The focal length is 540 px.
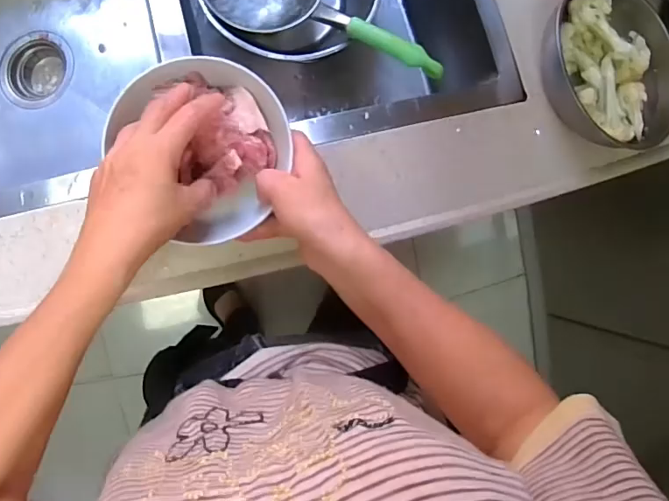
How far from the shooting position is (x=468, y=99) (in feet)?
1.712

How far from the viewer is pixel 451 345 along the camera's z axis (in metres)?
0.364

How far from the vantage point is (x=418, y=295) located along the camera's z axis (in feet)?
1.221

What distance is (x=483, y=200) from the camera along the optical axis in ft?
1.721

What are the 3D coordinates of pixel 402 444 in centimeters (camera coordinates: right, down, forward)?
(3.4, 8.8, 23.5)

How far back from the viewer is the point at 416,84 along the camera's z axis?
2.223 ft

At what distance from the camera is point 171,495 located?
0.225 m

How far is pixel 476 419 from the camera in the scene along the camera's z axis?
357 mm

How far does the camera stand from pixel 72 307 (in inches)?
11.68

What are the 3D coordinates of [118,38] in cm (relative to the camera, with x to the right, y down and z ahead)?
(-27.2, -27.3, 61.3)

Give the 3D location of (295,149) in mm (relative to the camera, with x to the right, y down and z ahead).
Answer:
(-30, -79, 418)

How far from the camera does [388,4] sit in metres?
0.671
